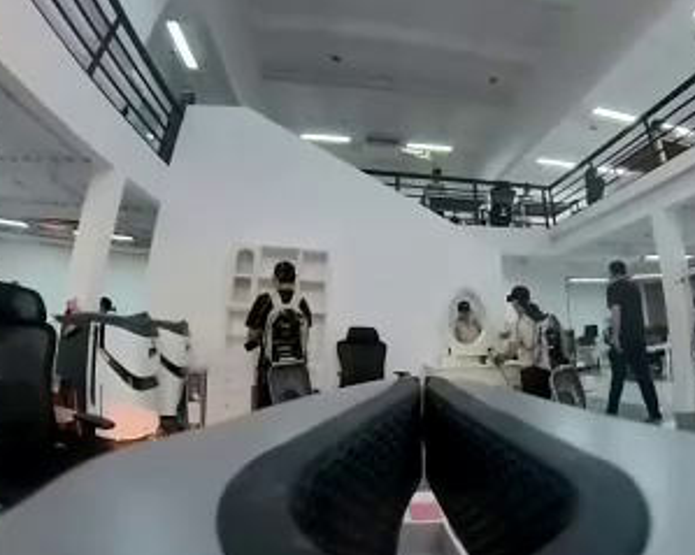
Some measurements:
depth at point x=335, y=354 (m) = 3.56
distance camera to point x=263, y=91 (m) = 6.83
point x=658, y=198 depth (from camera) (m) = 2.96
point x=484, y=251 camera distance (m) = 3.84
